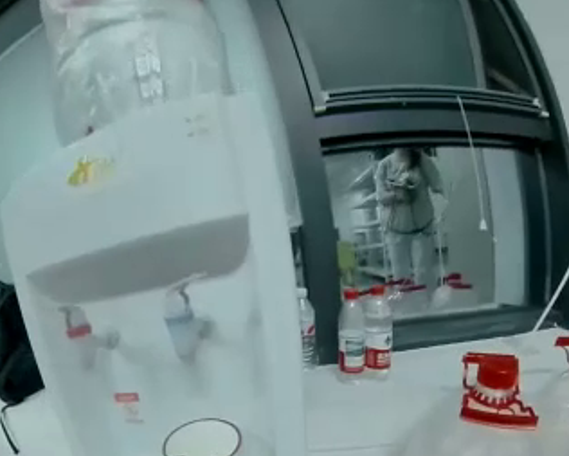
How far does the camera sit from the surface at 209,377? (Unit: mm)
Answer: I'd estimate 248 millimeters.
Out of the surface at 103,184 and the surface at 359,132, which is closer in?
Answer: The surface at 103,184, it seems.
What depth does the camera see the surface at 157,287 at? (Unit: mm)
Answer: That's 252 millimeters.
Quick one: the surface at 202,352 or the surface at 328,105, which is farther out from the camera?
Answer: The surface at 328,105 is further away.
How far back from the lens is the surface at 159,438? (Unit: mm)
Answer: It's 237 millimeters away.
